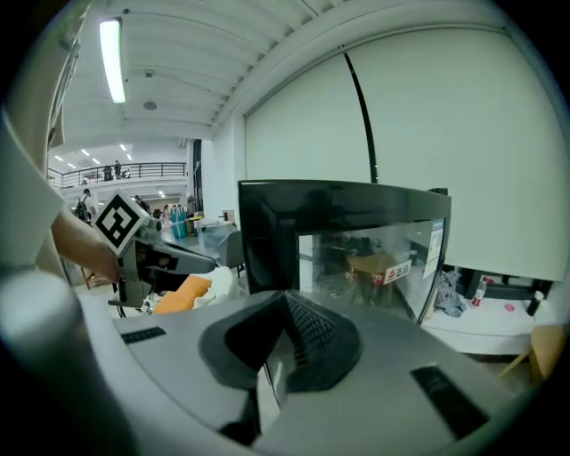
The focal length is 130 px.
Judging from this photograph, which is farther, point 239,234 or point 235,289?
point 239,234

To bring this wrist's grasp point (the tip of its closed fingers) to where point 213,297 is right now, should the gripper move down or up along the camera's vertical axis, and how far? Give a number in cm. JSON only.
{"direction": "down", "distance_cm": 53.2}

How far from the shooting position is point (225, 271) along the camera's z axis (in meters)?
1.18

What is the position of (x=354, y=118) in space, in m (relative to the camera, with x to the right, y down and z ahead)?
(0.538, -0.821, 0.810)

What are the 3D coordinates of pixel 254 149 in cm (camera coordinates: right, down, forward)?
(-44.6, -107.6, 175.9)

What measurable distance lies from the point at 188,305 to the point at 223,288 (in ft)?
1.06

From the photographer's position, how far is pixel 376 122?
733 mm

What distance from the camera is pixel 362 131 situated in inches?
31.68

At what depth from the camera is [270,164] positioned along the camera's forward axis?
1.56 metres

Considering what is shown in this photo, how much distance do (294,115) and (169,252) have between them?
1605mm

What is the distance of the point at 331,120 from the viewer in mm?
944

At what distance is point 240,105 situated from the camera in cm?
160.7

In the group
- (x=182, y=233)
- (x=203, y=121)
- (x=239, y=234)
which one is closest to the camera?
(x=239, y=234)

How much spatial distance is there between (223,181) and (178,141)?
6.36 m

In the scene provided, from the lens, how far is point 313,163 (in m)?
1.15

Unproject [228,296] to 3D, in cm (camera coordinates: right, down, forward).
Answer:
(-44.0, 55.9, 92.1)

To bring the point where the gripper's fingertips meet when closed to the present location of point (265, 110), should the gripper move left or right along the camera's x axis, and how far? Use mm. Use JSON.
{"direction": "left", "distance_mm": 255}

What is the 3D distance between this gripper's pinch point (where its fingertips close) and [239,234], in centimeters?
126.7

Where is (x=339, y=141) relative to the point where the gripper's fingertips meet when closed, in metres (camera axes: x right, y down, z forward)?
(0.446, -0.723, 0.836)

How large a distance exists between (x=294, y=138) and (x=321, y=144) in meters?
0.34

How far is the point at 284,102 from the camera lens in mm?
1248

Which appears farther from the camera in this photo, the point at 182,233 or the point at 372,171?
the point at 182,233

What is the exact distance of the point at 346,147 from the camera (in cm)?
91.9

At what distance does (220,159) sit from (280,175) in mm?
1527

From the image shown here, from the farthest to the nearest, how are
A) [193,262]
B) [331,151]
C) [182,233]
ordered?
1. [182,233]
2. [331,151]
3. [193,262]

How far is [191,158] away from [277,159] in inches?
254.37

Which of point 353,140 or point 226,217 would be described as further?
point 226,217
